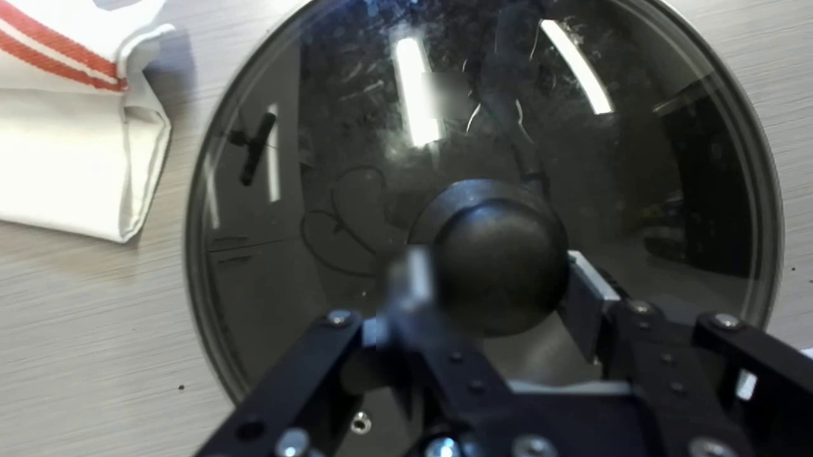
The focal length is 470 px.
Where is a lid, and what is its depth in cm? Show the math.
Position in the image: (396, 97)
Edges: (188, 212), (760, 131)
Size in pixels = √((760 − 188)² + (212 − 131)²) = 578 px
Physical size ≈ 25.7 cm
Depth = focal length × physical size ÷ size in pixels = 470 × 25.7 ÷ 578 = 20.9 cm
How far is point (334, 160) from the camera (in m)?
0.210
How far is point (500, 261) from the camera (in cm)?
15.5
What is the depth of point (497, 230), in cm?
15.6
